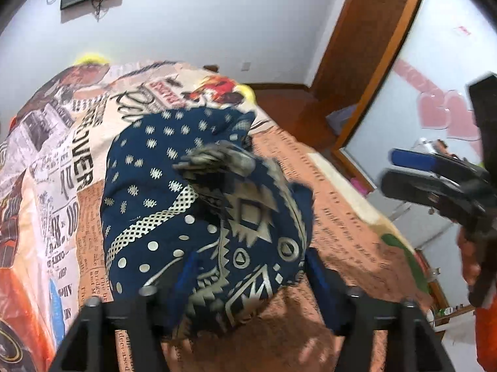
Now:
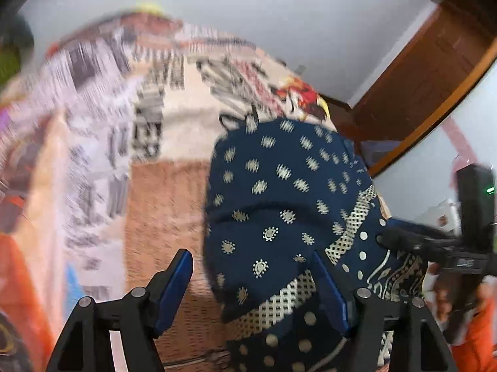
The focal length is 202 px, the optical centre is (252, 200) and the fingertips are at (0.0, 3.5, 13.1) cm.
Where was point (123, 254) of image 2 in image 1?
[77, 257]
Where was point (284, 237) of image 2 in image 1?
[130, 206]
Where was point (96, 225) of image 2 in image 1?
[62, 243]
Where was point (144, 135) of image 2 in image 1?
[81, 168]
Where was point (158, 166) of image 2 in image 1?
[93, 188]
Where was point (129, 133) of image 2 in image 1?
[72, 171]
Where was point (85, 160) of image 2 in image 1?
[50, 200]
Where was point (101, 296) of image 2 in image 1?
[67, 293]
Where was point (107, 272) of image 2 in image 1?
[69, 274]
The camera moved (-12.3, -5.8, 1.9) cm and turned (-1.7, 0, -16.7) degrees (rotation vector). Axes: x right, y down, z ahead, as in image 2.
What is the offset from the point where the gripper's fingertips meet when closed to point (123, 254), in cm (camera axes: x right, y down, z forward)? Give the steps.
Match in image 1: (77, 257)
Lens distortion: too large to triangulate
Depth by eye: about 18.1 cm
Right of the camera: about -13.8 cm
Down from the camera: about 5.8 cm
Offset = (right, down, depth) - fingertips = (-13.8, 5.8, 18.1) - (0.0, 3.5, 13.1) = (-13.8, 2.3, 5.0) cm
Between the fingers? no
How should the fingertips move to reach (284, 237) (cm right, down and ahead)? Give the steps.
Match in image 1: (130, 206)
Lens distortion: too large to triangulate
Depth by eye: about 13.7 cm
Right of the camera = (x - centre x) * depth / focal length = (284 - 252) * 13.7 / 202 = 2.2 cm
Down from the camera = (y - centre y) * depth / focal length = (237 - 200) * 13.7 / 202 = 2.5 cm
Offset = (right, down, depth) - fingertips = (2.2, 2.5, 13.7) - (0.0, 3.5, 13.1) = (2.2, -1.0, 0.6) cm
Between the fingers? maybe
